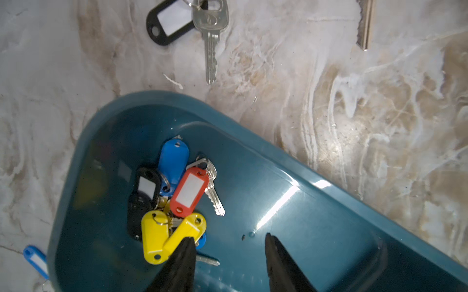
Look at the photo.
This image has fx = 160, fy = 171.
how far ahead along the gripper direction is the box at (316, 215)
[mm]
~41 millimetres.
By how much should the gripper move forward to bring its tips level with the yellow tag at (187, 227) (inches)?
~1.6 inches.
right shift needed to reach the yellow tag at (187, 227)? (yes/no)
No.
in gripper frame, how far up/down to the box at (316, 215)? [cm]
Down 2.2 centimetres.
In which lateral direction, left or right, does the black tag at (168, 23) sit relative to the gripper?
Left.
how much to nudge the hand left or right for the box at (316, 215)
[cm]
Right 7.4 centimetres.
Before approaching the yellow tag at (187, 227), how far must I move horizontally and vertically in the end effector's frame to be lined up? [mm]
Left 40 millimetres, down 35 millimetres.
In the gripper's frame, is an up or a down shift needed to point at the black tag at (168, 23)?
Up.
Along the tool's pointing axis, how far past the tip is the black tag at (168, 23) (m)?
~0.083 metres.
